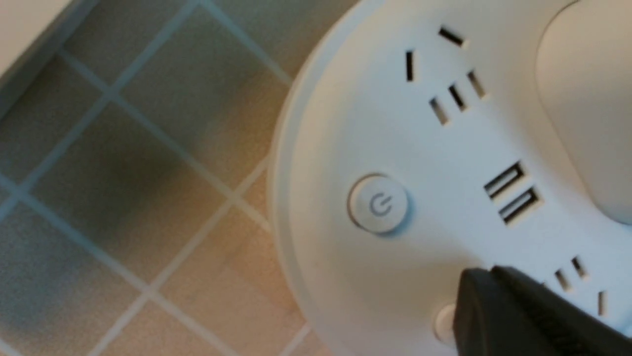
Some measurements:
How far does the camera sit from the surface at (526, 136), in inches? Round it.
About 5 inches.
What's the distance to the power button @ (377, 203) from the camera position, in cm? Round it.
About 11 centimeters.
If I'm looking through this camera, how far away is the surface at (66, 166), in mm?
About 130 millimeters.
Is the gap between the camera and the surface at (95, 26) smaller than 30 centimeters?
Yes.
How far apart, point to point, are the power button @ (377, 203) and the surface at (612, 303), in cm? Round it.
About 8 centimeters.
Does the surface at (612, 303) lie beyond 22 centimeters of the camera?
No.
